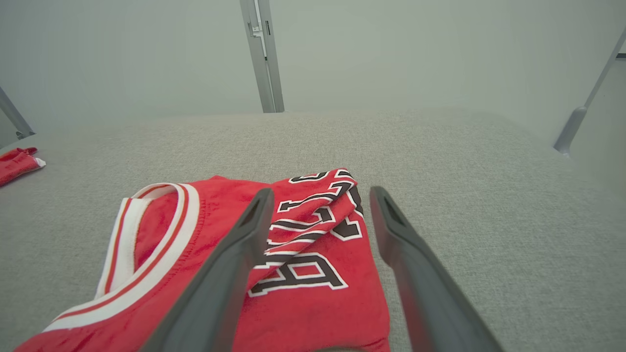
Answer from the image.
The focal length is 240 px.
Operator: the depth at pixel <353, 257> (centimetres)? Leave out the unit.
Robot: 18.1
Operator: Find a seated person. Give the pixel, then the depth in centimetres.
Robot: Not in this picture
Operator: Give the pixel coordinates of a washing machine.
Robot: No washing machine in view
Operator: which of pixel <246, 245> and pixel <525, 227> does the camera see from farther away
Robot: pixel <525, 227>
